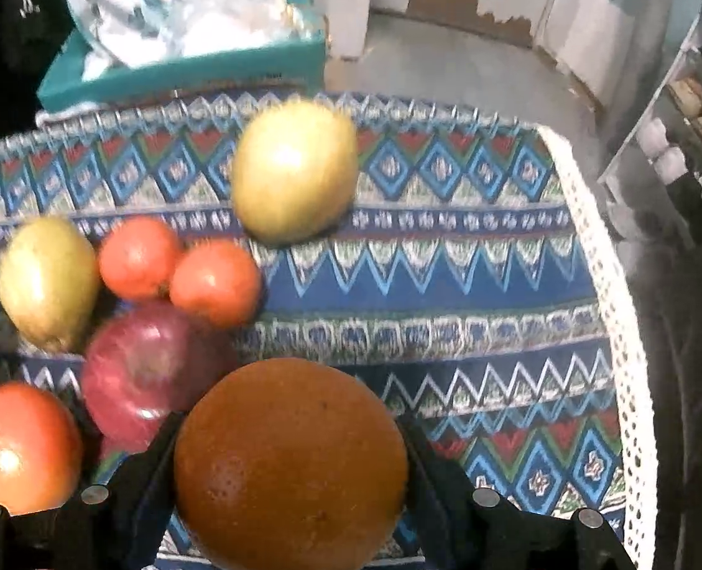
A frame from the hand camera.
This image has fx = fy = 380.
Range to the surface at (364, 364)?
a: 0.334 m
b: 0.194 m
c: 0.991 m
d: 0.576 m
b
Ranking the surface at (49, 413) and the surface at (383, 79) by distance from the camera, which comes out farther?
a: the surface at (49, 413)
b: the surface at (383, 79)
b
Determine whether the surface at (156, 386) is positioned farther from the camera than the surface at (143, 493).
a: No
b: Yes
b
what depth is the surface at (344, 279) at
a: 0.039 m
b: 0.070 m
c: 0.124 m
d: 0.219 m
d
